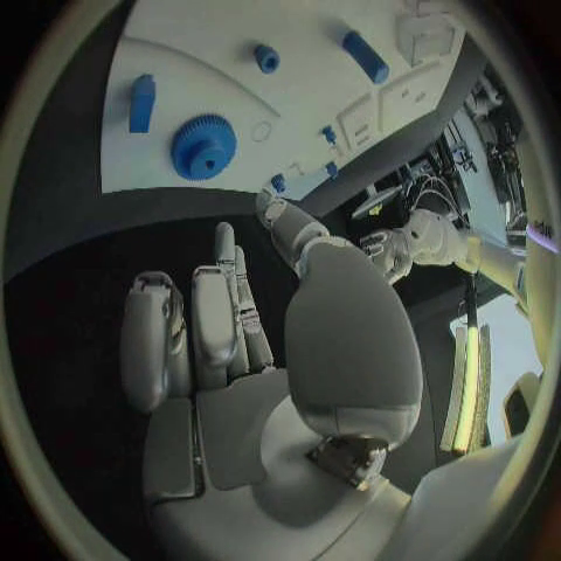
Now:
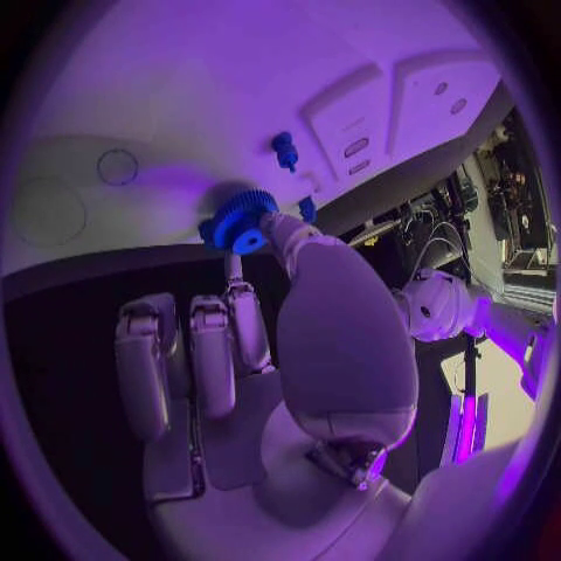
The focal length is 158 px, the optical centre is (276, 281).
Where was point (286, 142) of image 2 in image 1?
[329, 130]
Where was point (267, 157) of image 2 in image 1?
[319, 137]
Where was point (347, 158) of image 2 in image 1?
[357, 136]
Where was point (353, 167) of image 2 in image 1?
[360, 141]
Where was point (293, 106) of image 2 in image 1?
[335, 115]
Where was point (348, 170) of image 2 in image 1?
[357, 142]
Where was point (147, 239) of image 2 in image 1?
[241, 183]
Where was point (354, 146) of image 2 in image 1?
[360, 129]
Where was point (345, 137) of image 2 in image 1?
[356, 126]
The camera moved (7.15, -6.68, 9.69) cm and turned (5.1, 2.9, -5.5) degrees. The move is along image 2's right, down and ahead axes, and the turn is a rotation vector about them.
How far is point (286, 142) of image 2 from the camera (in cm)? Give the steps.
Match in image 1: (329, 130)
Lens distortion: too large to triangulate
Depth: about 8.7 cm
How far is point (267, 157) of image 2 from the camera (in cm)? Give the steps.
Match in image 1: (319, 137)
Lens distortion: too large to triangulate
Depth: about 10.1 cm
